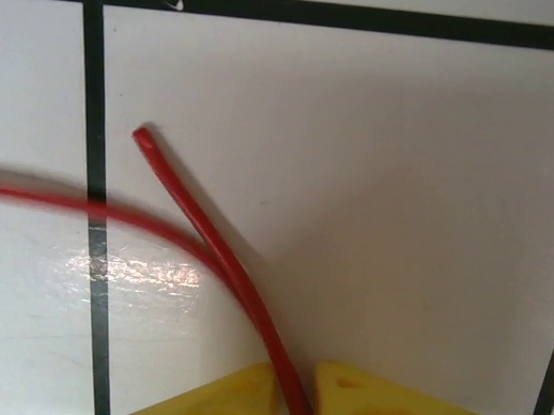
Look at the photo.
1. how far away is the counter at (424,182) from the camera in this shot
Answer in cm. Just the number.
8.0
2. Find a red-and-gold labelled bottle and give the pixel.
no red-and-gold labelled bottle visible
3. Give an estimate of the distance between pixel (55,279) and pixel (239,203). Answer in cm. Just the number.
4.5
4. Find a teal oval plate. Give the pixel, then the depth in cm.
no teal oval plate in view
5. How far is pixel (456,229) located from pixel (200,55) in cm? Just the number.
5.8
